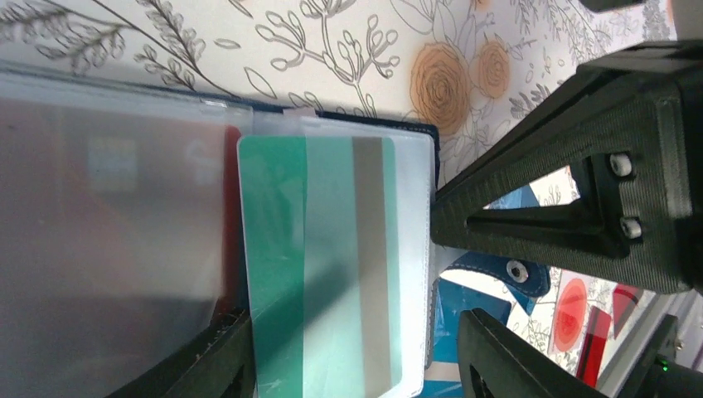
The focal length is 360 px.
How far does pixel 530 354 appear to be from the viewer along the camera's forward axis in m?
0.066

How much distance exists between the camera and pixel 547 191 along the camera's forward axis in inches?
8.54

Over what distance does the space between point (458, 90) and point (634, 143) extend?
0.246ft

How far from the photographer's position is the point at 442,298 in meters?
0.163

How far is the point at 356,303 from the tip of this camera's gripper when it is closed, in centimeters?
1.5

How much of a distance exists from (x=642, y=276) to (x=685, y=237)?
0.017 m

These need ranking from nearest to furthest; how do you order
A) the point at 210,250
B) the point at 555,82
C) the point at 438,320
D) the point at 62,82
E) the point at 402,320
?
the point at 62,82
the point at 210,250
the point at 402,320
the point at 438,320
the point at 555,82

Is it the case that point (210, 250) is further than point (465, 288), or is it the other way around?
point (465, 288)

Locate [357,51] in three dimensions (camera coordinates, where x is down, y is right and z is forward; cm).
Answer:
(-5.0, 0.2, 12.2)

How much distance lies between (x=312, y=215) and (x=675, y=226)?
10.2 cm

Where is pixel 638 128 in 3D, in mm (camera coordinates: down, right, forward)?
(-18, 75, 94)

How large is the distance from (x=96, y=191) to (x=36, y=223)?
0.040 feet

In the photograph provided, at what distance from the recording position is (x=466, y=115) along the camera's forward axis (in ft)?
0.532

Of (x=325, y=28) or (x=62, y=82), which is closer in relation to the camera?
(x=62, y=82)

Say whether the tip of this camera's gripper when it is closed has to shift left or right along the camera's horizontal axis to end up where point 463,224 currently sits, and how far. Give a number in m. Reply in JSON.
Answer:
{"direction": "right", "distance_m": 0.038}

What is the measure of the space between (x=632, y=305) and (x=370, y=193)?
1.244 ft

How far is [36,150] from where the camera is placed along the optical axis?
0.240 ft

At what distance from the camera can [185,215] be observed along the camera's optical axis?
9.1 centimetres

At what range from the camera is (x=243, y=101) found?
0.100m

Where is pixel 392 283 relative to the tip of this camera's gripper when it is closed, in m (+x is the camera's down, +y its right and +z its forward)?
(-0.006, 0.011, 0.025)

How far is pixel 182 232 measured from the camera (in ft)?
0.299

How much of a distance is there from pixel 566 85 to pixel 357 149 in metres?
0.081

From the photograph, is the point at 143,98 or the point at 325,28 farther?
the point at 325,28

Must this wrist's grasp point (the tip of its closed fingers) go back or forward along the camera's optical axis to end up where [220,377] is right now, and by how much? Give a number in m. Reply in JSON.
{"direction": "back", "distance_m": 0.023}

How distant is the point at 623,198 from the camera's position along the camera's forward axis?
0.338 feet

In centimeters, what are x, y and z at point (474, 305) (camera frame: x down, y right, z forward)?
(5.4, 6.1, 18.0)

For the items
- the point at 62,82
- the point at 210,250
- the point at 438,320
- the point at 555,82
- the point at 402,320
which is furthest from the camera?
the point at 555,82
